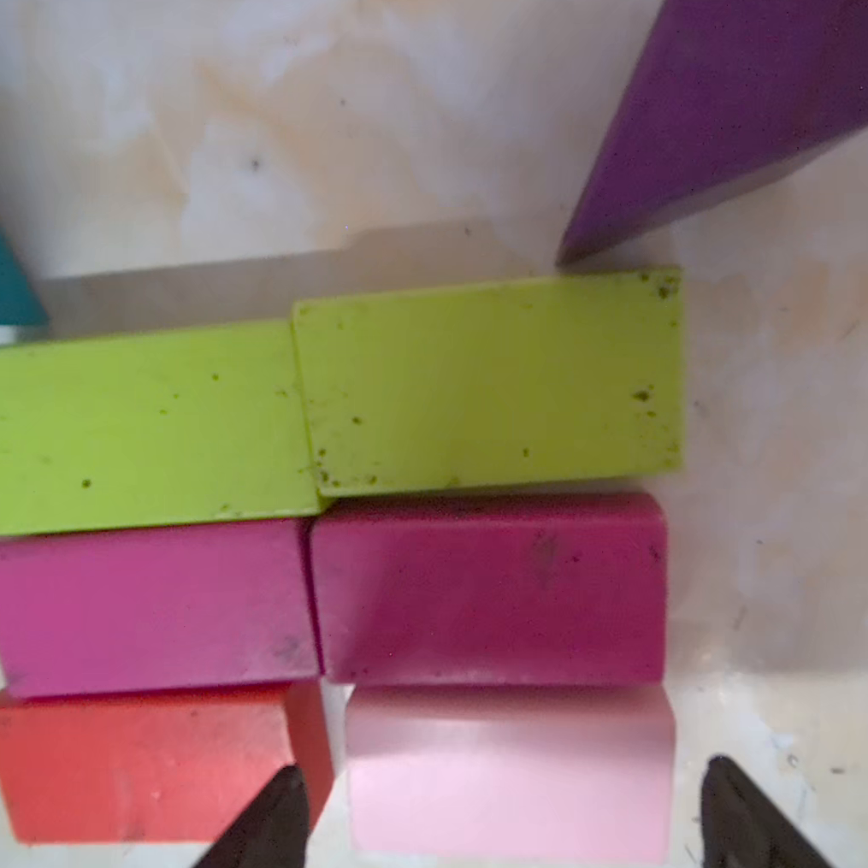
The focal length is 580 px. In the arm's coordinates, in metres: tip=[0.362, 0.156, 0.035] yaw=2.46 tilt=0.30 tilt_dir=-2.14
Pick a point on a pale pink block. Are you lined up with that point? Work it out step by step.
Pale pink block: pixel (483, 770)
Where the gripper would land: (500, 766)
Offset right in the picture ~ -0.004 m
Offset up in the picture ~ -0.002 m
Picture right, in the arm's axes = (cos(yaw), sin(yaw)) = (cos(2.46), sin(2.46)) = (-0.777, 0.630)
Picture up, in the arm's axes = (-sin(yaw), cos(yaw)) = (-0.630, -0.777)
Move = offset right * picture right + offset up * picture up = -0.004 * (-0.777, 0.630) + (-0.002) * (-0.630, -0.777) = (0.004, -0.001) m
Goal = tip + move = (0.362, 0.156) + (0.004, -0.001) = (0.366, 0.155) m
Distance to move = sqrt(0.004**2 + (-0.001)**2) = 0.004 m
Lined up (within 0.02 m)? 0.004 < 0.02, so yes
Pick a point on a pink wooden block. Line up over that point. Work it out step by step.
Pink wooden block: pixel (517, 588)
Where the gripper would land: (500, 766)
Offset right in the picture ~ 0.002 m
Offset up in the picture ~ 0.032 m
Picture right, in the arm's axes = (cos(yaw), sin(yaw)) = (cos(2.46), sin(2.46)) = (-0.777, 0.630)
Picture up, in the arm's axes = (-sin(yaw), cos(yaw)) = (-0.630, -0.777)
Move = offset right * picture right + offset up * picture up = 0.002 * (-0.777, 0.630) + 0.032 * (-0.630, -0.777) = (-0.022, -0.024) m
Goal = tip + move = (0.362, 0.156) + (-0.022, -0.024) = (0.340, 0.132) m
Distance to move = sqrt((-0.022)**2 + (-0.024)**2) = 0.033 m
Lined up before moving (within 0.02 m)? 0.033 >= 0.02, so no
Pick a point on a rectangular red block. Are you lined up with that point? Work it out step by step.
Rectangular red block: pixel (141, 767)
Where the gripper would land: (500, 766)
Offset right in the picture ~ -0.069 m
Offset up in the picture ~ -0.003 m
Picture right, in the arm's axes = (cos(yaw), sin(yaw)) = (cos(2.46), sin(2.46)) = (-0.777, 0.630)
Picture up, in the arm's axes = (-sin(yaw), cos(yaw)) = (-0.630, -0.777)
Move = offset right * picture right + offset up * picture up = -0.069 * (-0.777, 0.630) + (-0.003) * (-0.630, -0.777) = (0.056, -0.041) m
Goal = tip + move = (0.362, 0.156) + (0.056, -0.041) = (0.418, 0.115) m
Distance to move = sqrt(0.056**2 + (-0.041)**2) = 0.069 m
Lined up (within 0.02 m)? 0.069 >= 0.02, so no
